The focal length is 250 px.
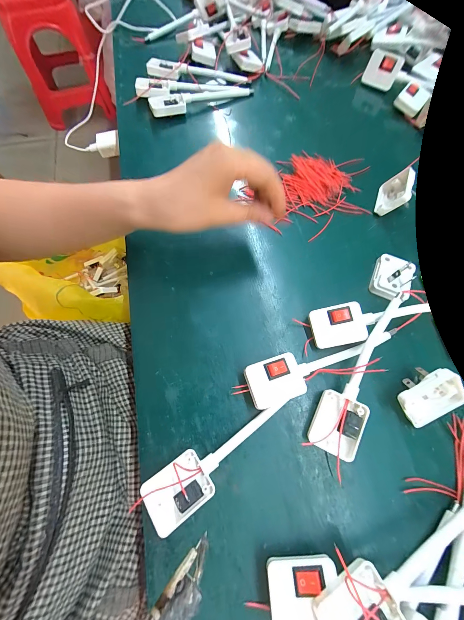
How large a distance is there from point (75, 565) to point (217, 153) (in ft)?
1.276

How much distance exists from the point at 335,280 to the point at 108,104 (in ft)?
4.794

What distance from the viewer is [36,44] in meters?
1.215

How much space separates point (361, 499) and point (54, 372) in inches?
12.98

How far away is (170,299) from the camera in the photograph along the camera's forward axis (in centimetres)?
26.6

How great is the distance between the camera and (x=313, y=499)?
20.2cm

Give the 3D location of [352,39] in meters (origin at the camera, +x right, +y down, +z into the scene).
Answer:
(0.197, -0.440, 0.404)

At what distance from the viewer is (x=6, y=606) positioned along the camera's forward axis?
192 mm

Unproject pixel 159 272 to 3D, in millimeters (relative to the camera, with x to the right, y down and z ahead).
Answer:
(-79, -42, 273)

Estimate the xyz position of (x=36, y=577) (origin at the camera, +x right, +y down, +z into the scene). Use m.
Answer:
(-0.164, 0.224, 0.208)

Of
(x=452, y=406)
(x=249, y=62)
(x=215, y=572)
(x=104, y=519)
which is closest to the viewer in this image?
(x=215, y=572)

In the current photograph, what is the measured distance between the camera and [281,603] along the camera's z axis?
6.48 inches

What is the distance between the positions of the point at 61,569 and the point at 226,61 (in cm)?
69.4

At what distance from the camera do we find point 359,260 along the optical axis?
285 mm

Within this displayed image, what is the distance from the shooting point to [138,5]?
1.567 ft

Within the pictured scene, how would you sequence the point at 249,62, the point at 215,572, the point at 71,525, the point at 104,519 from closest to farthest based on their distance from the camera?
1. the point at 215,572
2. the point at 71,525
3. the point at 104,519
4. the point at 249,62

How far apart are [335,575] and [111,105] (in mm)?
1659

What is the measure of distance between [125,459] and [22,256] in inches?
10.20

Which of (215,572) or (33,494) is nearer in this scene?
(215,572)

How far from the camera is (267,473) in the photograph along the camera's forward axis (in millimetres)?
207

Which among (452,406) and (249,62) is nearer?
(452,406)

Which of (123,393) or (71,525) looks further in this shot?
(123,393)

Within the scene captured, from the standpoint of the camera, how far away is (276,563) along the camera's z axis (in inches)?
6.96
